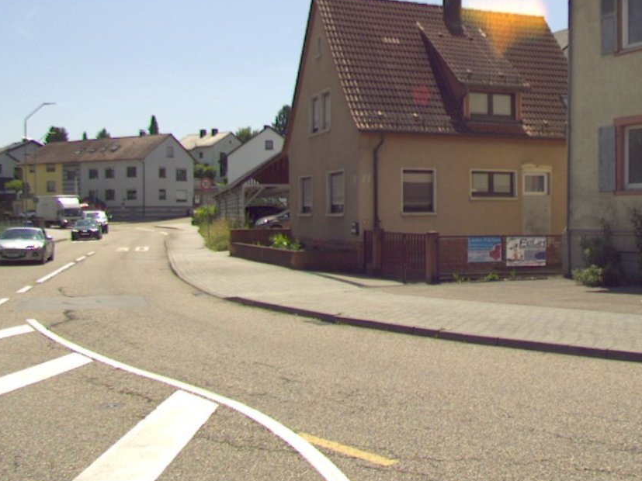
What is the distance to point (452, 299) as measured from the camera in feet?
50.1

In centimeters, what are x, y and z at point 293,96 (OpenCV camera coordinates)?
(-94, -528, 2934)

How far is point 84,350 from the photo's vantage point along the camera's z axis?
1044 cm

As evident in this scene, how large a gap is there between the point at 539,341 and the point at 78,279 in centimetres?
1666

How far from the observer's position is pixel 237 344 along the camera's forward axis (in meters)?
10.7

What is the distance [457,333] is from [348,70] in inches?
625

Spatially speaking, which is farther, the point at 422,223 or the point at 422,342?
the point at 422,223

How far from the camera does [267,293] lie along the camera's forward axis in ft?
59.3

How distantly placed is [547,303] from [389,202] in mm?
10085

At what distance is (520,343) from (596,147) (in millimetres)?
9830

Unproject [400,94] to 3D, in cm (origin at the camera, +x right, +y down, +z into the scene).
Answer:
(258, -457, 2457)

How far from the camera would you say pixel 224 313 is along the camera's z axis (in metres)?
14.5

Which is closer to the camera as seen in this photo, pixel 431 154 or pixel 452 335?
pixel 452 335

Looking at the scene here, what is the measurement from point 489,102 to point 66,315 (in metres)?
15.3

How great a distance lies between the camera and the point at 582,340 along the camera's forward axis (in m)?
9.26

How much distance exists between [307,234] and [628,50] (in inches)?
571

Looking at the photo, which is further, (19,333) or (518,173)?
(518,173)

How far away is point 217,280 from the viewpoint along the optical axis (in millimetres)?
21952

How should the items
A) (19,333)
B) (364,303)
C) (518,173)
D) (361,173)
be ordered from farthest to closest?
1. (518,173)
2. (361,173)
3. (364,303)
4. (19,333)

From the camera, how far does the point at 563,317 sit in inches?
461

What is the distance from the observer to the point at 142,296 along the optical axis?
714 inches

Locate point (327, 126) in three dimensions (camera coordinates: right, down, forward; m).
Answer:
(0.30, -3.78, 26.64)

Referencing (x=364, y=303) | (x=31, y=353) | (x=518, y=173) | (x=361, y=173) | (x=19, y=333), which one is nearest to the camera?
(x=31, y=353)
